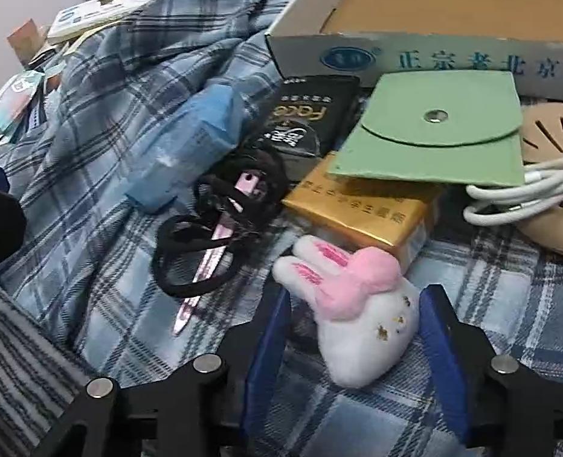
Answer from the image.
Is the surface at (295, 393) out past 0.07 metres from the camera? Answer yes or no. yes
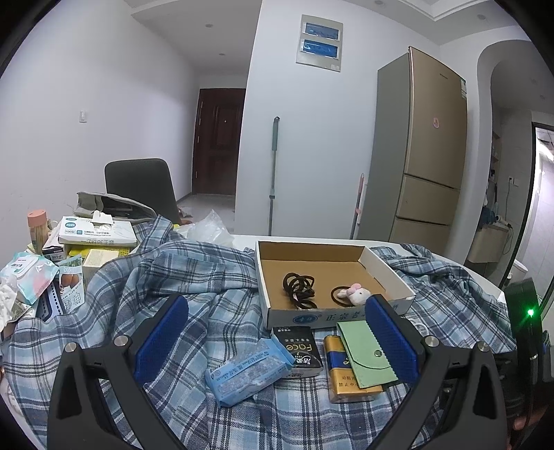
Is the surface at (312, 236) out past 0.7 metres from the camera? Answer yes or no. yes
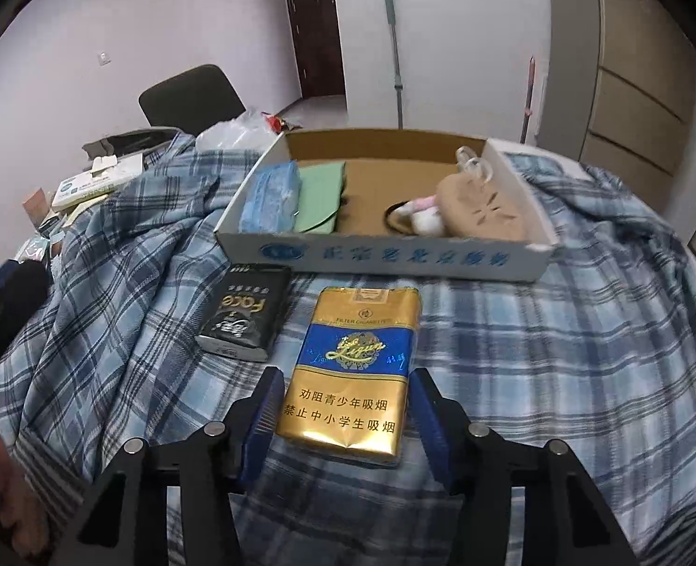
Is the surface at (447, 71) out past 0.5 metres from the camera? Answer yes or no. yes
